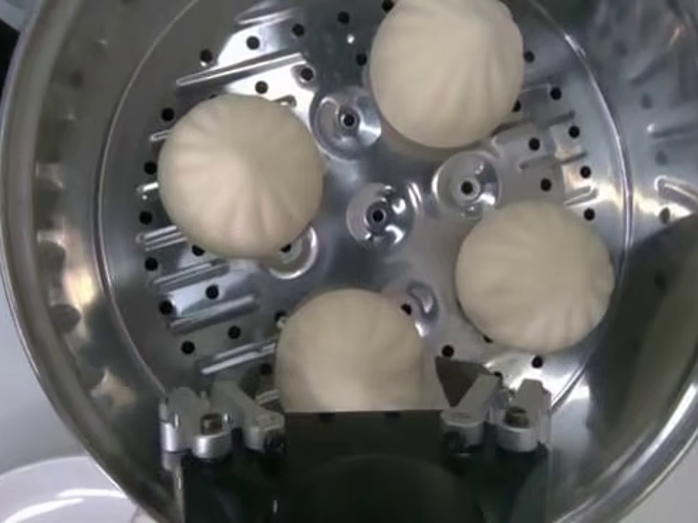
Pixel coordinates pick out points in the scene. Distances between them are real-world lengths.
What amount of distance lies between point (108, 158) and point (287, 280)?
10.4cm

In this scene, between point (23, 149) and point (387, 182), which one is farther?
point (387, 182)

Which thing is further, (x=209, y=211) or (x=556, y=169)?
(x=556, y=169)

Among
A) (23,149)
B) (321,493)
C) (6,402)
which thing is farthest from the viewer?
(6,402)

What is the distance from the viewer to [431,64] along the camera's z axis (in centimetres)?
20.3

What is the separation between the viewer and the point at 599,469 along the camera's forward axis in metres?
0.193

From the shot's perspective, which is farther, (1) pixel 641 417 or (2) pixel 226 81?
(2) pixel 226 81

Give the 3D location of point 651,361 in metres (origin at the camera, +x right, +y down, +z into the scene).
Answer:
(0.134, 0.044, 0.208)

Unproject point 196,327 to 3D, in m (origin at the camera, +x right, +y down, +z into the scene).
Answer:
(-0.078, 0.034, 0.236)

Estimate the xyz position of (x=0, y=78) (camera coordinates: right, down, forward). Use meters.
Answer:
(-0.570, -0.299, 0.751)

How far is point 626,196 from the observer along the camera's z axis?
243 millimetres

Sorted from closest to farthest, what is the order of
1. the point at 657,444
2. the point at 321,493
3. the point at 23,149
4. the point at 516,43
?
1. the point at 321,493
2. the point at 23,149
3. the point at 657,444
4. the point at 516,43

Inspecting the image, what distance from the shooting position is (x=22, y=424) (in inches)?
14.37

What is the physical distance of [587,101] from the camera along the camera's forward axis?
0.812 ft

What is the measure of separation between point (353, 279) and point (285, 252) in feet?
0.124

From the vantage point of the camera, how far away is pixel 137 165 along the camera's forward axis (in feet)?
0.752

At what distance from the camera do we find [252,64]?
0.237 m

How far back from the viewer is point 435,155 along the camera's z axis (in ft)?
0.802

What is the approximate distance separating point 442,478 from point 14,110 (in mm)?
186

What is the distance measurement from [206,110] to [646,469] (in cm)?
23.3

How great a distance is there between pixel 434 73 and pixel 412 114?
2.0cm

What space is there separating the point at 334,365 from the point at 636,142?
18.8 cm

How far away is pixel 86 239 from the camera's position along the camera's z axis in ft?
0.699
